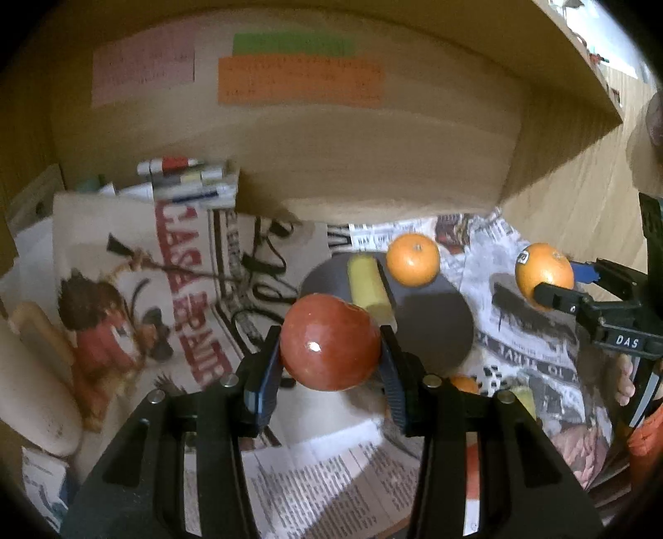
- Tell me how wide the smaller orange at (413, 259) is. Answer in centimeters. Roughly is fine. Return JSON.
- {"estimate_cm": 7}
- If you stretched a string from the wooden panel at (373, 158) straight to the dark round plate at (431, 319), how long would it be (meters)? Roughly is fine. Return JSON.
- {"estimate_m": 0.23}
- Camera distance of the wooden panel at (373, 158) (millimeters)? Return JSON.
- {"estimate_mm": 335}
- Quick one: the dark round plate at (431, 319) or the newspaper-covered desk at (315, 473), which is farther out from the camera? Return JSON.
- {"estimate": "dark round plate"}
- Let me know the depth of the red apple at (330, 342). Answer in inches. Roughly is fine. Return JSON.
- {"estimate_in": 4}
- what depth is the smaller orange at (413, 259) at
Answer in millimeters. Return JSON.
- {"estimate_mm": 276}
